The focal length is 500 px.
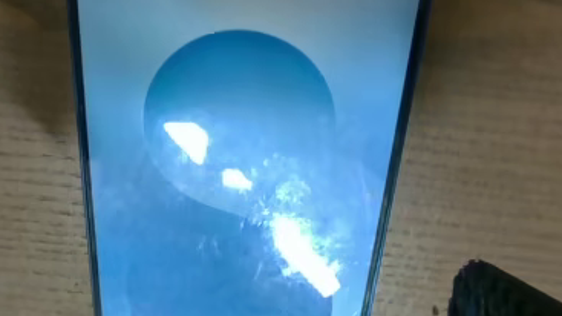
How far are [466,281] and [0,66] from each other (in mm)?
112

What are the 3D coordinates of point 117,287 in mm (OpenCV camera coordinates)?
(-44, 35, 133)

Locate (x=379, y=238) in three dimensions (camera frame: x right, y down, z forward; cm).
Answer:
(2.4, 2.0, 13.0)

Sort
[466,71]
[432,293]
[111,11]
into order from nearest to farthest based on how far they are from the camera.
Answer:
[111,11] < [466,71] < [432,293]

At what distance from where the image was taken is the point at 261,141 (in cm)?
11.5

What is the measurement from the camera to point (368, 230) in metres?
0.128

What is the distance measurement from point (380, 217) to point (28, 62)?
0.305 feet

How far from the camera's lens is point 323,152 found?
0.386 feet

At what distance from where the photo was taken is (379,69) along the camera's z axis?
0.109 meters

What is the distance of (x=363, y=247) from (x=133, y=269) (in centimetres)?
6.0

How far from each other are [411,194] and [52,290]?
10.5cm

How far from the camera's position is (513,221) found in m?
0.141

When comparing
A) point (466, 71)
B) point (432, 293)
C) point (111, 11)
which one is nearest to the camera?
point (111, 11)

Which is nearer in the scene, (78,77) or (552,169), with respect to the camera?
(78,77)

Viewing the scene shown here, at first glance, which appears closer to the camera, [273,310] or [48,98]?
[48,98]

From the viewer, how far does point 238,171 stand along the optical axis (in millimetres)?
119

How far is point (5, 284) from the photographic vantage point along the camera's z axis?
0.141 metres

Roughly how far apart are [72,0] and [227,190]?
0.184 ft

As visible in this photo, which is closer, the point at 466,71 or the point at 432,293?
the point at 466,71

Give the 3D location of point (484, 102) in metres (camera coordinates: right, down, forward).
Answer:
(0.048, -0.014, 0.124)

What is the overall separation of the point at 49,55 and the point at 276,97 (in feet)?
0.179

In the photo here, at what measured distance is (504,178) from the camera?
0.135 meters

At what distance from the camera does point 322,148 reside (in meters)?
0.117
